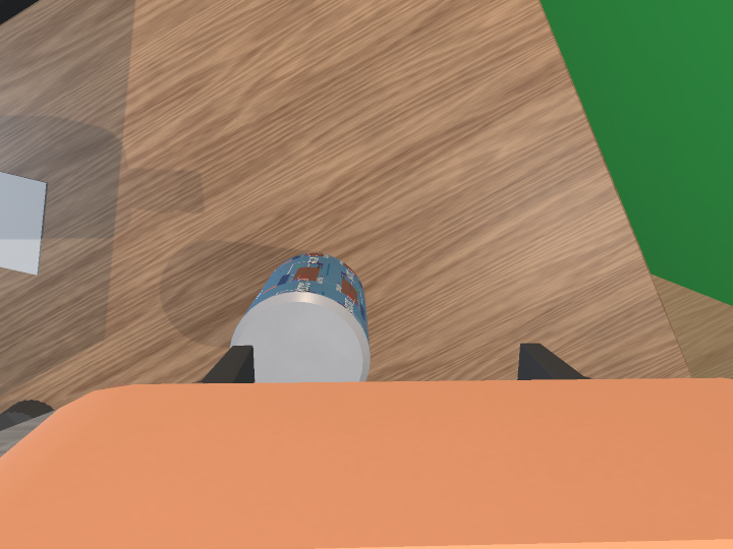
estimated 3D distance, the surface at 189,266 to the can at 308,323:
14.6 cm
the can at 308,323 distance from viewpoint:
24.6 cm
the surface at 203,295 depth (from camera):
35.4 cm
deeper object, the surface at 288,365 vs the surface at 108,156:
the surface at 108,156
